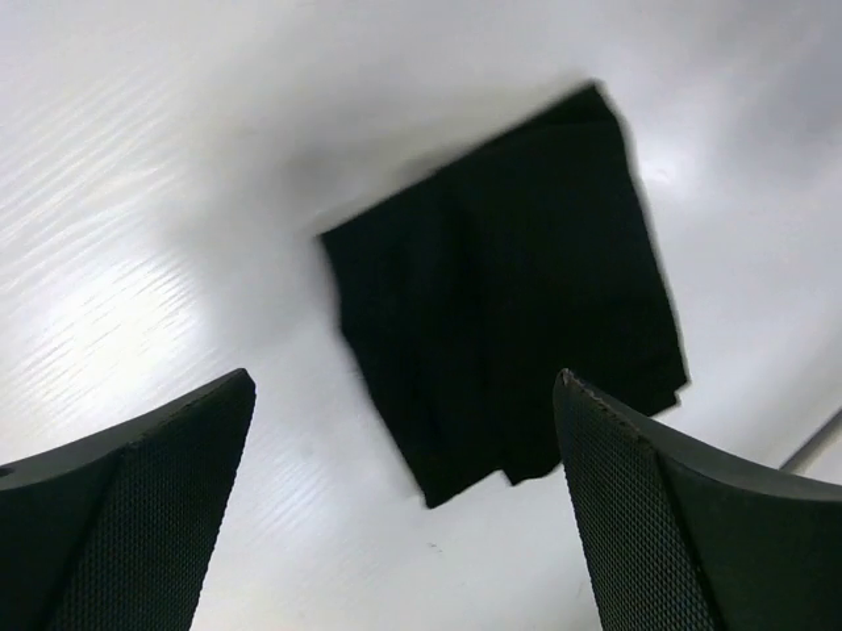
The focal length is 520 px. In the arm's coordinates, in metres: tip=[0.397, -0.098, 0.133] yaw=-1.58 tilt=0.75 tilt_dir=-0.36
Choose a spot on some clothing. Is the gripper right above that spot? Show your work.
Clothing: pixel (507, 272)
Going straight down, the gripper lands at: (338, 311)
Error right in the image ≈ 0.088 m
Error up in the image ≈ 0.019 m
Image right, in the arm's axes = (cos(yaw), sin(yaw)) = (cos(-1.58), sin(-1.58)) = (-0.009, -1.000)
Image up, in the arm's axes = (-sin(yaw), cos(yaw)) = (1.000, -0.009)
Move = error right * image right + error up * image up = 0.088 * (-0.009, -1.000) + 0.019 * (1.000, -0.009) = (0.018, -0.088) m
New position = tip + move = (0.397, -0.098) + (0.018, -0.088) = (0.415, -0.186) m
Length of the move = sqrt(0.018^2 + (-0.088)^2) = 0.090 m
Lined up (within 0.02 m)? 0.090 >= 0.02, so no
